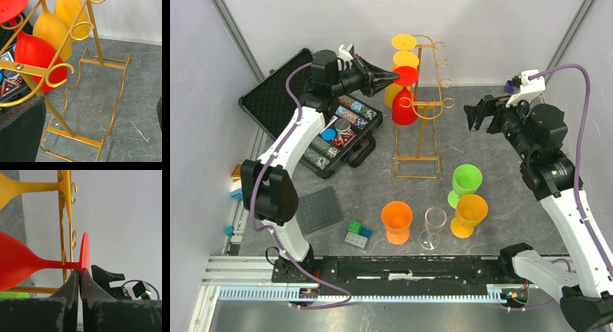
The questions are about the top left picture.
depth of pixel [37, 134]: 13.2cm
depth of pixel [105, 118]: 53.7cm
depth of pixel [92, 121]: 54.2cm
